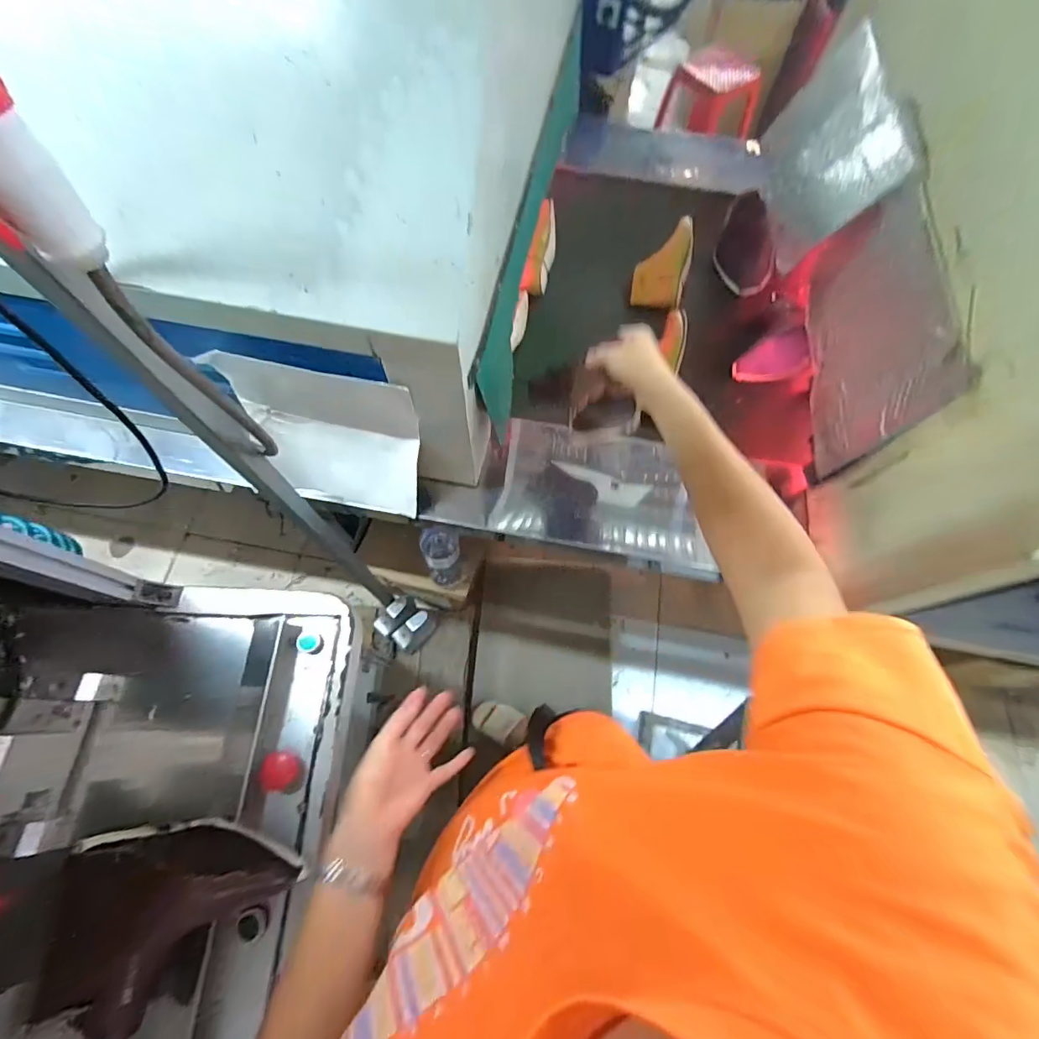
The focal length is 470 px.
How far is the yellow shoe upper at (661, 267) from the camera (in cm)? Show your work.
Edge pixels: (683, 216), (659, 310)
Actual size ~ 21.2 cm
Size in the image = sqrt((683 - 659)**2 + (310 - 216)**2) = 97 px
Depth = focal length * actual size / size in the image = 470 * 21.2 / 97 = 102.7 cm
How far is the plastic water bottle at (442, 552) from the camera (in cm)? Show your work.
Edge pixels: (436, 525), (444, 586)
Actual size ~ 14.9 cm
Size in the image = sqrt((444 - 436)**2 + (586 - 525)**2) = 62 px
Depth = focal length * actual size / size in the image = 470 * 14.9 / 62 = 113.0 cm
